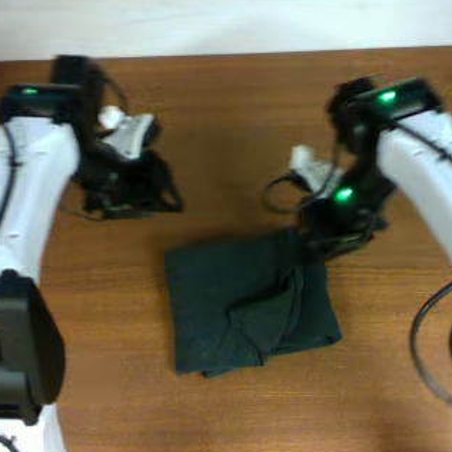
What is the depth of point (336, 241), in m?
0.749
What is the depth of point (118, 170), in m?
0.735
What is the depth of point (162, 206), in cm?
77.0
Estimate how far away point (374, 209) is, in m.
0.732
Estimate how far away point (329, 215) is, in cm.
75.3
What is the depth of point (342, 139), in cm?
73.8
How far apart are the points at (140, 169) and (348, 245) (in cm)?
25.8
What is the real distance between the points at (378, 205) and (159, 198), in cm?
25.3
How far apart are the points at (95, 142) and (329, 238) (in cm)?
27.3
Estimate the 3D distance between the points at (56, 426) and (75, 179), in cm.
26.2
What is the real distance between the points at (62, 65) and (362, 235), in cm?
38.4
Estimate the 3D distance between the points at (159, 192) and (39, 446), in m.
0.319
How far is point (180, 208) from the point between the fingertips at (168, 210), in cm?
2.8
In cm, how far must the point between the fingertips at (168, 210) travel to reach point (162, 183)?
8.6
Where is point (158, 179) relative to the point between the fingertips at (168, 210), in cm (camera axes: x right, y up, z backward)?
-0.1, 3.2, 8.3
